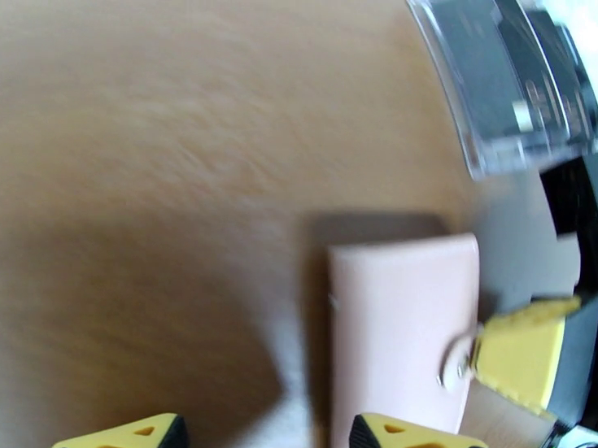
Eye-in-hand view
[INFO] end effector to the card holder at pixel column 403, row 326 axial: 2.7 centimeters
